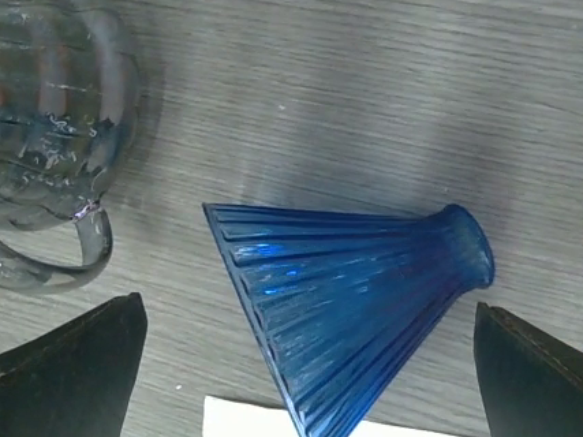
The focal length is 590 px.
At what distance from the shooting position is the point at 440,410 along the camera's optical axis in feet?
0.742

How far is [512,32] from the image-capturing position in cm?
20.7

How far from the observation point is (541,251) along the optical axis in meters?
0.211

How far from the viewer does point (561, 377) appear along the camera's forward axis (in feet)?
0.305

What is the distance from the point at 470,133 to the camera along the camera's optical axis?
214 millimetres

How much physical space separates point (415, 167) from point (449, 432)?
4.12 inches

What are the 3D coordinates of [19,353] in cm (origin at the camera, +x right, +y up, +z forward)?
(-4.8, -2.4, 10.5)

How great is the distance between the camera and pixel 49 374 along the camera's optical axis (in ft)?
0.325

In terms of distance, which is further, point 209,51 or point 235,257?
point 209,51

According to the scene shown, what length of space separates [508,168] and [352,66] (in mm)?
69

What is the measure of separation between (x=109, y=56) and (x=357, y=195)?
0.341 feet

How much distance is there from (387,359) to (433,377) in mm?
51

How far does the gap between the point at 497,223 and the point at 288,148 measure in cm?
8.4

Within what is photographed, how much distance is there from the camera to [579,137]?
0.204m

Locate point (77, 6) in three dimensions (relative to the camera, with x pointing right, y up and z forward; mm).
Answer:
(-77, 77, 220)

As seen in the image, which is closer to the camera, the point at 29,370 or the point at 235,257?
the point at 29,370

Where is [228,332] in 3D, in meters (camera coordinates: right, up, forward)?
(-0.026, -0.048, 0.247)

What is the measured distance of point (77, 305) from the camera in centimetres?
26.5

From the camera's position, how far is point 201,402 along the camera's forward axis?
0.833 feet

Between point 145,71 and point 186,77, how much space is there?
1.8 centimetres

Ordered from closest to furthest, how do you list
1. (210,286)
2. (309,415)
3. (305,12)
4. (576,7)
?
(309,415) < (576,7) < (305,12) < (210,286)

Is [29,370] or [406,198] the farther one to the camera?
[406,198]

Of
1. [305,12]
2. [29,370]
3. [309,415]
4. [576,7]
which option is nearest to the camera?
[29,370]
